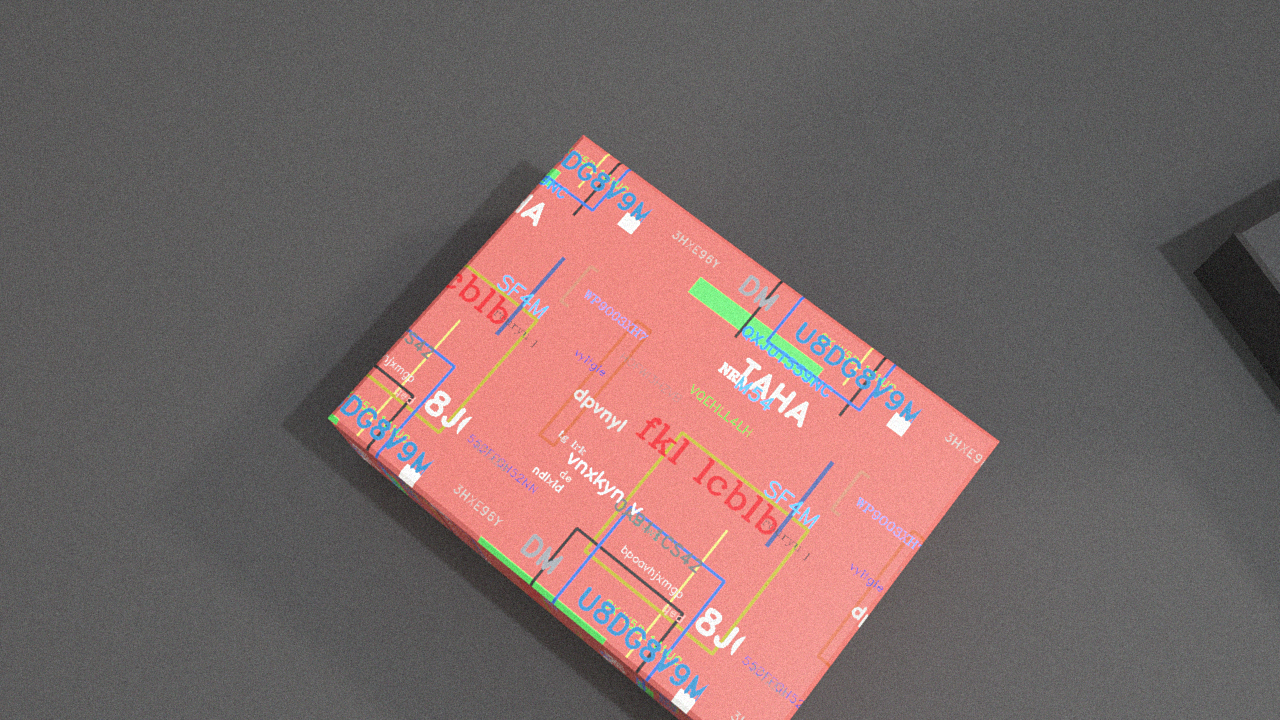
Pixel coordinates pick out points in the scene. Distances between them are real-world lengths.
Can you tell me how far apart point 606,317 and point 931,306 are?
0.221ft

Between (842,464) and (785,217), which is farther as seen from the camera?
(785,217)

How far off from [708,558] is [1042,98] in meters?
0.121

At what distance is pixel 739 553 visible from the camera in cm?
22.3

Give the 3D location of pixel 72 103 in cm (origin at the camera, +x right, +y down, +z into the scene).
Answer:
(-11.2, -5.1, 27.9)

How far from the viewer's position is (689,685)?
0.217 m

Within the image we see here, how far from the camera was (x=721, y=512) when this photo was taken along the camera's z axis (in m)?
0.225

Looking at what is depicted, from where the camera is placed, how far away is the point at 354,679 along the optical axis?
245 mm

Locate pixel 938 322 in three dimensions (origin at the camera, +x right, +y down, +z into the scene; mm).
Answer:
(56, -7, 264)

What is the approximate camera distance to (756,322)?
0.234 metres

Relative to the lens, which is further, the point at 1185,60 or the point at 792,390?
the point at 1185,60

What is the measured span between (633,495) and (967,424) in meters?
0.056

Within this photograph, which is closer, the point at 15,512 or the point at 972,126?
the point at 15,512

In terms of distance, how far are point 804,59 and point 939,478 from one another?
9.7 centimetres

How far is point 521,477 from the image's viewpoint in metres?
0.227

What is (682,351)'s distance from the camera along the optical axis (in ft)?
0.765

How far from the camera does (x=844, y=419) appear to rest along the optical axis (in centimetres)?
22.9
